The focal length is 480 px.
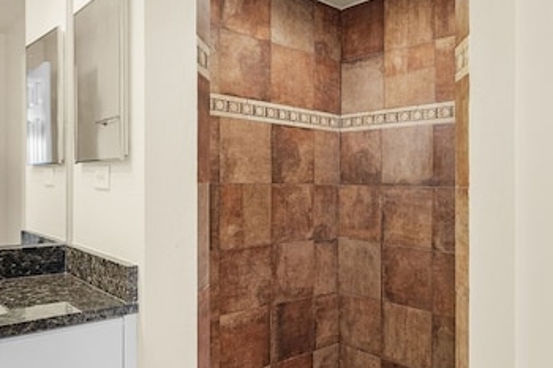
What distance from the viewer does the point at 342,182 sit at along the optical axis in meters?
2.92

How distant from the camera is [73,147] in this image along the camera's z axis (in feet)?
5.96

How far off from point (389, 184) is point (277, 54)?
0.95 metres

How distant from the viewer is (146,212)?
54.8 inches

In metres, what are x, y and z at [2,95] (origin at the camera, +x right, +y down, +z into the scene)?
(-0.97, -0.31, 1.79)

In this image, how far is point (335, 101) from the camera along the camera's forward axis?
2.92m

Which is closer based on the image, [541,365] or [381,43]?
[541,365]

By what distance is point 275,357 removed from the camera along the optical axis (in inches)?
104

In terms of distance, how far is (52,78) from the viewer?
184 centimetres

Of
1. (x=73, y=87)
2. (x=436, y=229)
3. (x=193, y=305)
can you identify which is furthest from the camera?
(x=436, y=229)

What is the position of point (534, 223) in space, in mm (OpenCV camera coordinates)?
(571, 87, 1029)

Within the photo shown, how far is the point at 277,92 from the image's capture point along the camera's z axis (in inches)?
104

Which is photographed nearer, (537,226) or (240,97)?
(537,226)

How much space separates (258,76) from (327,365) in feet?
5.71

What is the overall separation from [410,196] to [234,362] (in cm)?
126

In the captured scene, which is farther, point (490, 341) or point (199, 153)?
point (199, 153)

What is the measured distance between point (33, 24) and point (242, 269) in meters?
1.42

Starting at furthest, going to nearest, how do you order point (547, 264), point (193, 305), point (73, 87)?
1. point (73, 87)
2. point (193, 305)
3. point (547, 264)

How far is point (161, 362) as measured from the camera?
4.77ft

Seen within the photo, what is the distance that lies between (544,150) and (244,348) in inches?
75.8

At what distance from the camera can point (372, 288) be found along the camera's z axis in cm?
275

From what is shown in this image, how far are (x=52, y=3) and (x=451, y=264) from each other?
2071 millimetres

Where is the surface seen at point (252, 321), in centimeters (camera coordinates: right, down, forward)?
(-12, 73, 255)
